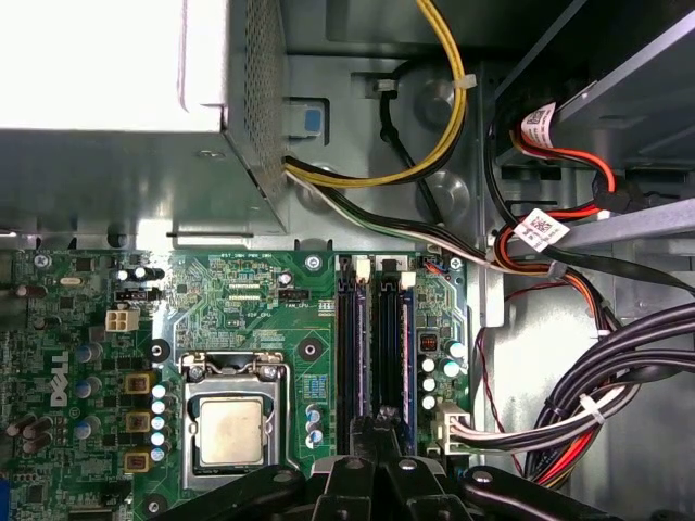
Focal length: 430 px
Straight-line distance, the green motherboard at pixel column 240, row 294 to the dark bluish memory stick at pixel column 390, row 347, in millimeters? 78 millimeters.
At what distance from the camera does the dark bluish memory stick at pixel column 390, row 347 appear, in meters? 0.207 meters.
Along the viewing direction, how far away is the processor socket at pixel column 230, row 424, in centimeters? 20.5 centimeters.
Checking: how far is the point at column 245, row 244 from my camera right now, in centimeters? 22.1 centimeters.
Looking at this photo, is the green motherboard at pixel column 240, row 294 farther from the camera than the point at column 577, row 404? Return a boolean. True
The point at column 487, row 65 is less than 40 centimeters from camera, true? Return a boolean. True
